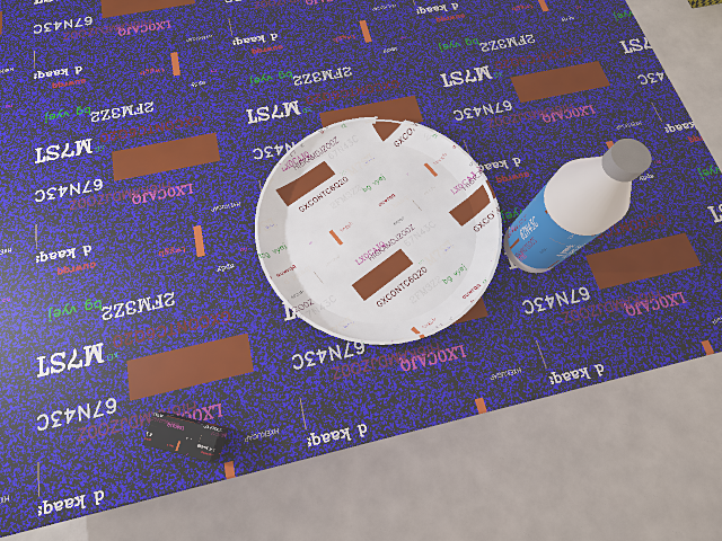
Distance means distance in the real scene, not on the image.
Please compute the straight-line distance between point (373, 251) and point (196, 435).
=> about 26 cm
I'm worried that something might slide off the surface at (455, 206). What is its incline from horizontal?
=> about 0 deg
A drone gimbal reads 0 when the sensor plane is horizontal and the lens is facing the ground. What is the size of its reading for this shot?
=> about 18 deg
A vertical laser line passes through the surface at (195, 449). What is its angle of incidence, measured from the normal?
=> about 0 deg
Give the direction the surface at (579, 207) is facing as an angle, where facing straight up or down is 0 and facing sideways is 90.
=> about 61 deg
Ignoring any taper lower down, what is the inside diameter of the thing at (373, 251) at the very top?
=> about 27 cm
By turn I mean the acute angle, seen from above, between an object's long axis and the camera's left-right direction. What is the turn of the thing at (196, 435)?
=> about 13 deg
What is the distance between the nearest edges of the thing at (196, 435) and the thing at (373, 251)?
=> about 13 cm
